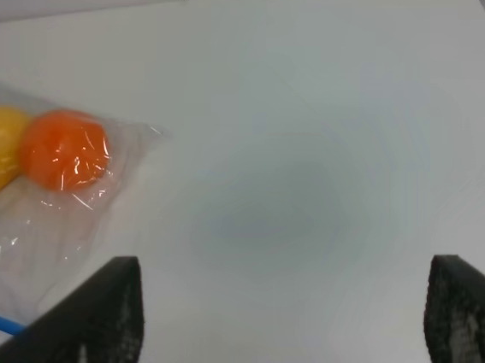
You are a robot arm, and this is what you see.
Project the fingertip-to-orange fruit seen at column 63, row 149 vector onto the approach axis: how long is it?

35.2 centimetres.

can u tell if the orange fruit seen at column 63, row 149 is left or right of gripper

Left.

